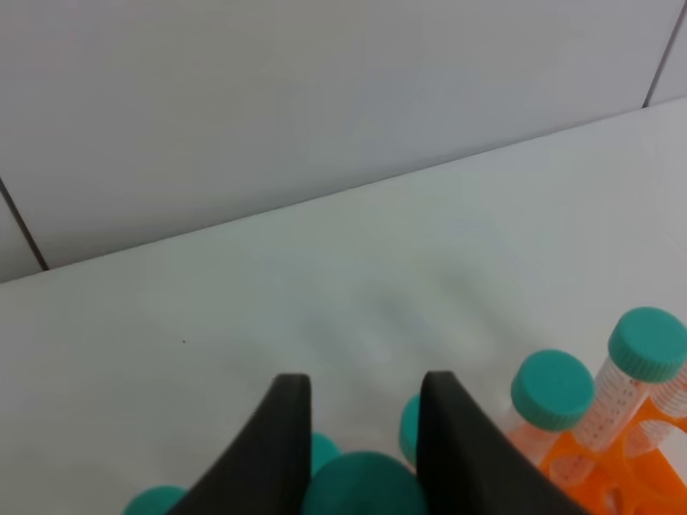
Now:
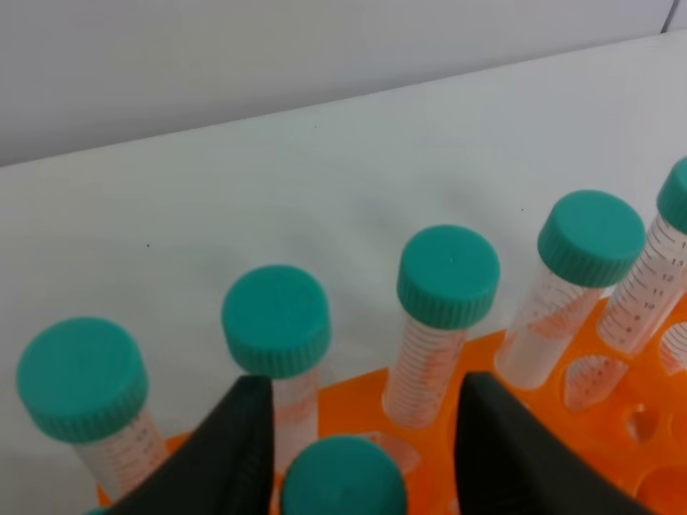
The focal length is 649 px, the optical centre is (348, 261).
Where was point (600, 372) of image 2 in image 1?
[575, 464]
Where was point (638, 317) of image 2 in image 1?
[601, 428]
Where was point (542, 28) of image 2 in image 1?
[533, 113]
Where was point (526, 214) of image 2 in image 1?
[520, 298]
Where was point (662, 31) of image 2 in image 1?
[644, 106]
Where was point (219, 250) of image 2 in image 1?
[252, 344]
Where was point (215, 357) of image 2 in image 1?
hidden
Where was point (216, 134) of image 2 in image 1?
[245, 231]
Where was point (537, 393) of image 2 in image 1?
hidden
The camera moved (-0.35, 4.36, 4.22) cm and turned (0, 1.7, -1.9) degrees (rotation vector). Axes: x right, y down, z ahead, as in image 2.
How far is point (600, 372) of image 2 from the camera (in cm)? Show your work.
In image 1: (575, 464)
Lens distortion: small
With the camera's turn undone = (575, 464) rotated by (0, -1.7, 1.9) degrees = (547, 469)
Parallax in y = 469 - 372 = 97 px
Pixels from centre = 469 - 261 = 208 px
Depth = (focal length * move down - pixels from centre * move ahead) / parallax = (649 * 4.36 - 208 * 4.22) / 97 = (2829.64 - 877.76) / 97 = 1951.88 / 97 = 20.1 cm
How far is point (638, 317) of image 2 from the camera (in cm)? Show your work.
In image 1: (601, 428)
Lens distortion: small
With the camera's turn undone = (601, 428) rotated by (0, -1.7, 1.9) degrees = (573, 434)
Parallax in y = 434 - 317 = 117 px
Pixels from centre = 434 - 261 = 173 px
Depth = (focal length * move down - pixels from centre * move ahead) / parallax = (649 * 4.36 - 173 * 4.22) / 117 = (2829.64 - 730.06) / 117 = 2099.58 / 117 = 17.9 cm
